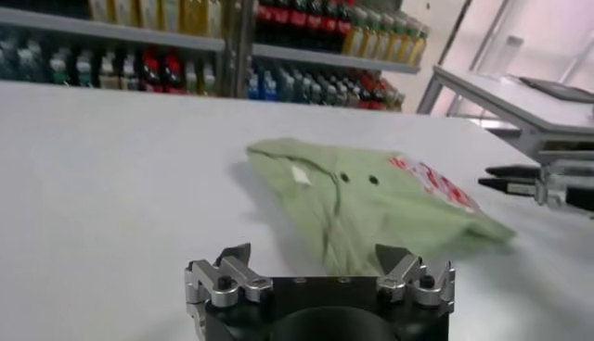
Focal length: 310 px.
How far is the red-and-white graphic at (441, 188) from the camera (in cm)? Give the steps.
Real span ~ 14.0 cm
Opposite edges: (393, 156), (476, 212)
Span in the image = sqrt((476 - 393)**2 + (212 - 156)**2) = 100 px
Depth = focal length * real span / span in the image = 310 * 14.0 / 100 = 43.4 cm
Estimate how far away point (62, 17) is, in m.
0.94
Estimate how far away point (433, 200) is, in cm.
40.8
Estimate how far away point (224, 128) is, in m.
0.49
